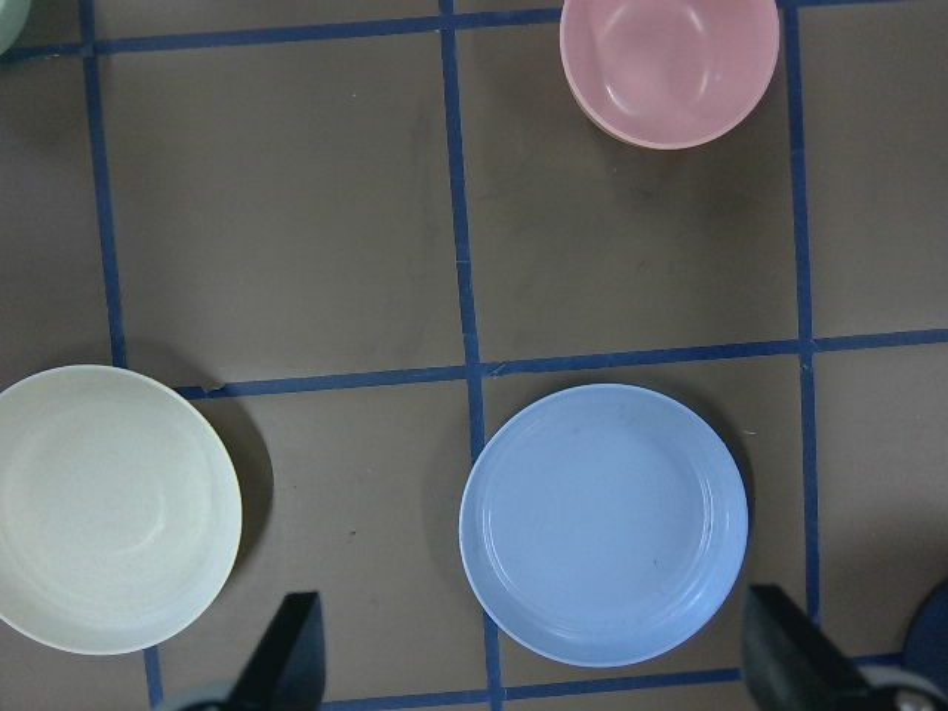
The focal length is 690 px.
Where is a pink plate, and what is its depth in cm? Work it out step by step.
Location: (662, 73)
Edge pixels: (566, 74), (772, 74)
Size in the image = 772 − 566 = 206 px
Actual size ≈ 12.8 cm
Depth = focal length × actual size ÷ size in the image = 690 × 12.8 ÷ 206 = 42.9 cm
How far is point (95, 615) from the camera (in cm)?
48.4
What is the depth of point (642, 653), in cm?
49.1
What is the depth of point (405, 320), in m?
0.49
